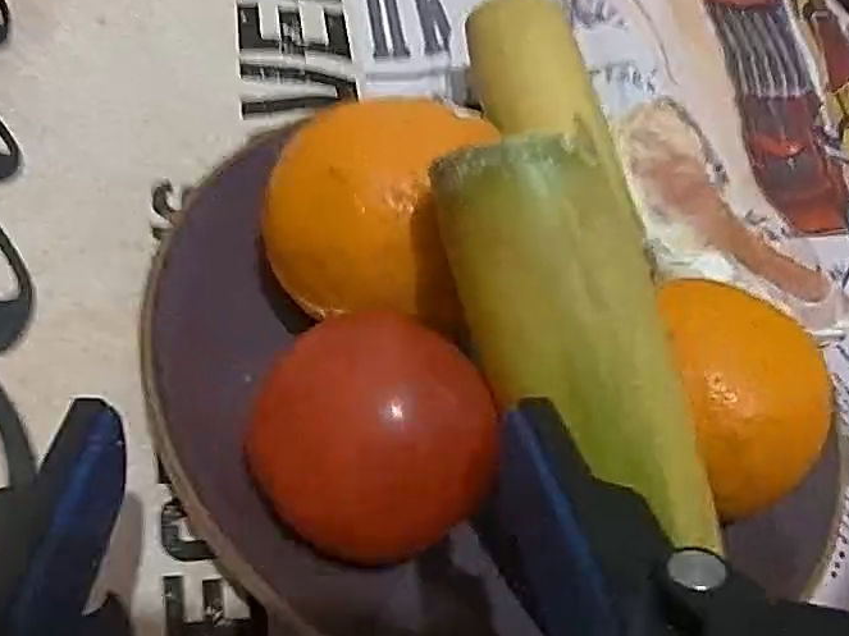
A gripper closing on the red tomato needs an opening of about 4.7 centimeters.
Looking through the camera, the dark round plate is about 14.2 centimeters away.
